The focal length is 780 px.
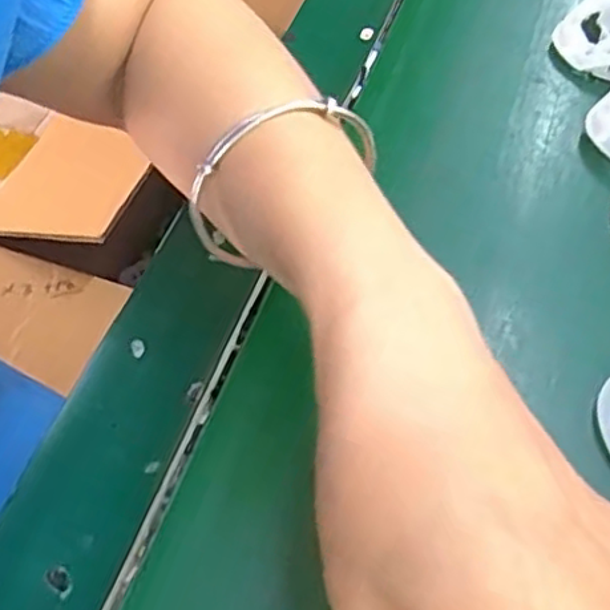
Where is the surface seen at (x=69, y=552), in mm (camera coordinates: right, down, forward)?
(-80, 83, 280)

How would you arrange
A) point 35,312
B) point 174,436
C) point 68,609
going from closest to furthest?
point 68,609, point 174,436, point 35,312

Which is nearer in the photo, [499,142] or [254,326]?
[254,326]

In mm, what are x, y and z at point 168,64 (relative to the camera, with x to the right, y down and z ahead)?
(-50, -89, 278)

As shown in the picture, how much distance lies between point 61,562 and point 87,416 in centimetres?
5.4

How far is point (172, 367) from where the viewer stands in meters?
0.315

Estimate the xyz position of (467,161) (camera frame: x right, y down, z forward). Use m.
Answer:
(0.080, -0.071, 0.380)

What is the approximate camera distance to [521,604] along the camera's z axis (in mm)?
173

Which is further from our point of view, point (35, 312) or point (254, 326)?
point (35, 312)

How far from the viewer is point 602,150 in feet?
1.215

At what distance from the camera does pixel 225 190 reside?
0.253 meters

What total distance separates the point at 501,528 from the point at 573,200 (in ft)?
0.752

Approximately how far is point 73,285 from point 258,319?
0.442 metres

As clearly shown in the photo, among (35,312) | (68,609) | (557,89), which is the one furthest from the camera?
(35,312)

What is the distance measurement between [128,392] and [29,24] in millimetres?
143

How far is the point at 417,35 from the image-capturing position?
0.440 metres

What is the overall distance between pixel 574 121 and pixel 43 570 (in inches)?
11.99

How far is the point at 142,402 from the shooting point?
309mm

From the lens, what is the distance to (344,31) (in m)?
0.420

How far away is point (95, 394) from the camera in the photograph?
31.4 centimetres

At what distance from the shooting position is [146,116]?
0.291m

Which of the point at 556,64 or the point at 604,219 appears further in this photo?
the point at 556,64

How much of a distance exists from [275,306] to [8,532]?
12.5 cm
